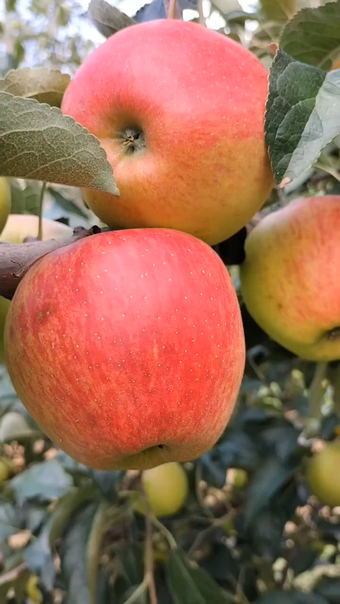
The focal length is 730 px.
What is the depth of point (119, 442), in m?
0.495
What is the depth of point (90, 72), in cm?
52.5
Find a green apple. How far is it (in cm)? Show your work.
Pixel: (165, 488)
Edges: (165, 515), (166, 463)
Size in the image = sqrt((166 - 165)^2 + (515 - 463)^2) = 52 px
Physical size: about 6.3 cm
Depth = focal length * physical size / size in the image = 730 * 6.3 / 52 = 88.4 cm
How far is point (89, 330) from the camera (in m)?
0.485
